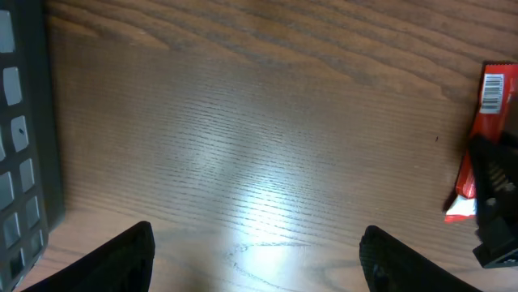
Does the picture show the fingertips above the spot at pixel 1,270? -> yes
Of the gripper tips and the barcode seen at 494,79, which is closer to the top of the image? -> the barcode seen at 494,79
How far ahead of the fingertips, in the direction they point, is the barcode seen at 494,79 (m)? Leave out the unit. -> 0.155
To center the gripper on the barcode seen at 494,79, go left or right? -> right
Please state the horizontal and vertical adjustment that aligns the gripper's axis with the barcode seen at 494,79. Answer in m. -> 0.200 to the right and 0.025 up
